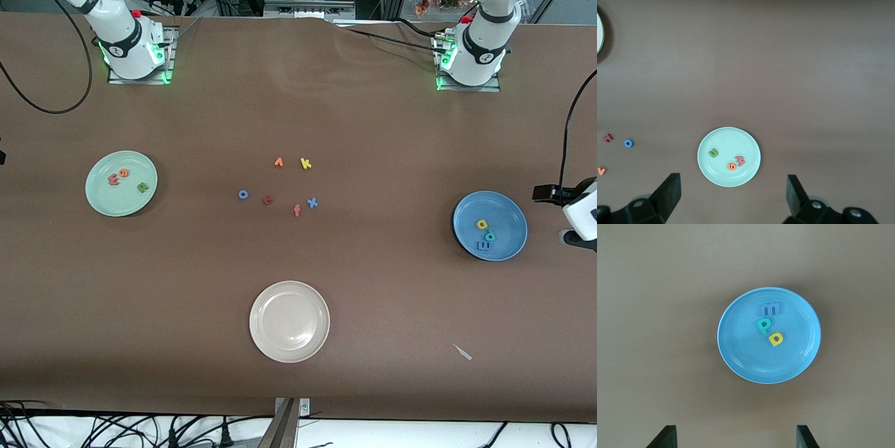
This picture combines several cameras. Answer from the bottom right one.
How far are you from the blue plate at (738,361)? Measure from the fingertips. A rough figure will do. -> 0.26 m.
